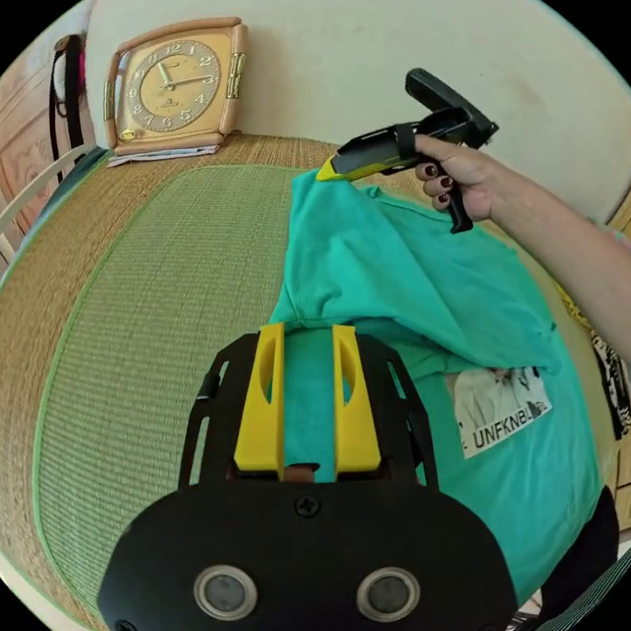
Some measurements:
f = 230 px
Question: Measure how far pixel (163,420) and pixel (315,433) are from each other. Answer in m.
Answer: Somewhere around 0.143 m.

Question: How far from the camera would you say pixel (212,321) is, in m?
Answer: It's about 0.229 m away.

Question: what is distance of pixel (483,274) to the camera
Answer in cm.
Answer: Depth: 37.1 cm.

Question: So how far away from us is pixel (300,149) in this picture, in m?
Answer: It's about 0.538 m away.

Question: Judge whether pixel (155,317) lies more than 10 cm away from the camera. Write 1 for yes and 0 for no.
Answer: 1

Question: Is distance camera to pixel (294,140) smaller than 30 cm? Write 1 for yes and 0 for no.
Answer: 0

